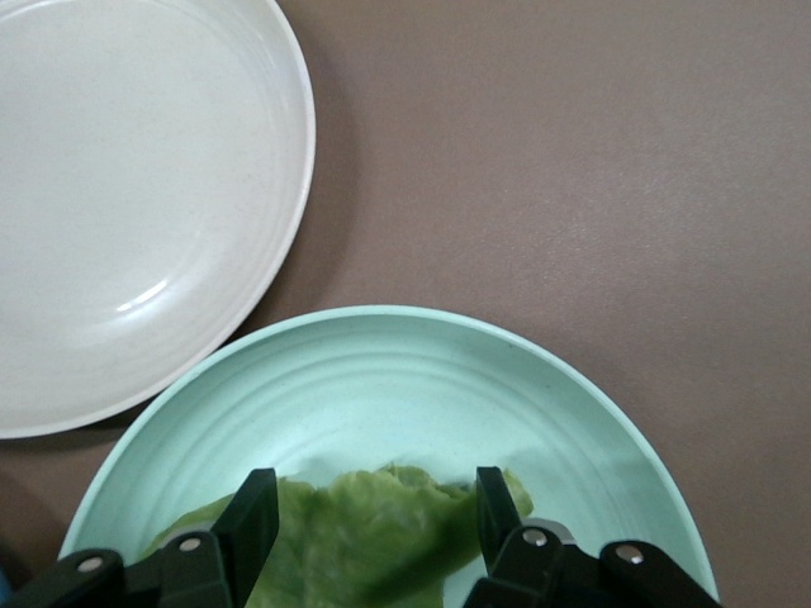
Question: Find the mint-green plate. Give the pixel, then the depth in centimeters.
Answer: 382,381, 16.1 cm

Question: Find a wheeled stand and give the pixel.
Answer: I'd need a view that shows the wheeled stand, and this one doesn't.

